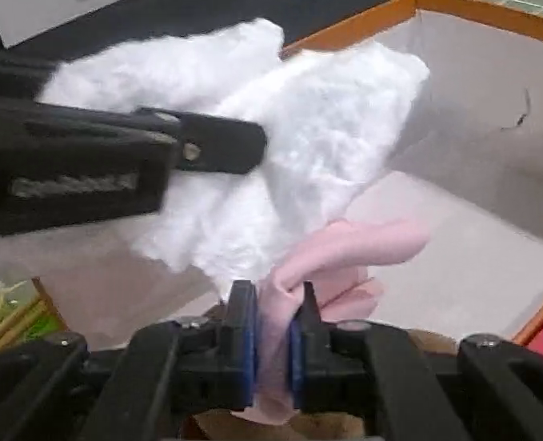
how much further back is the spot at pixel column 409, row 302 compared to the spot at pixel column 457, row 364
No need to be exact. Roughly 235 millimetres.
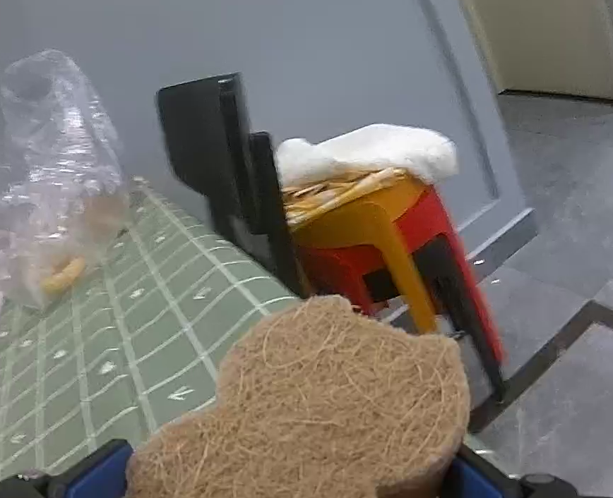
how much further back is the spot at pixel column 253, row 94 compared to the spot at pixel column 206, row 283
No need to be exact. Roughly 634 millimetres.
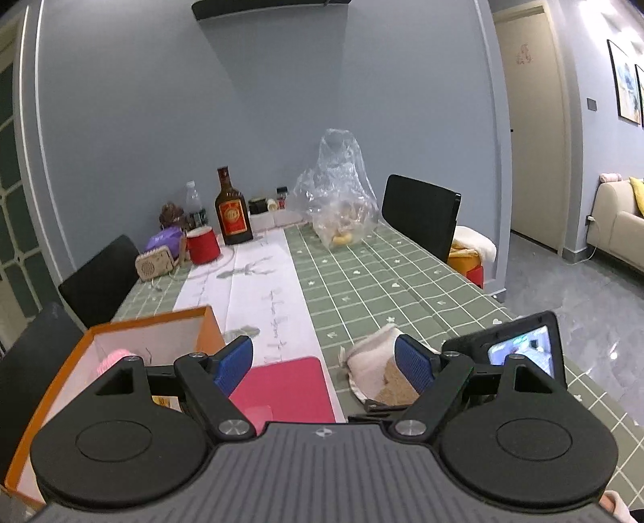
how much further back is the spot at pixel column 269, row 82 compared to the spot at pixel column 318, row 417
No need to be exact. Roughly 735 millimetres.
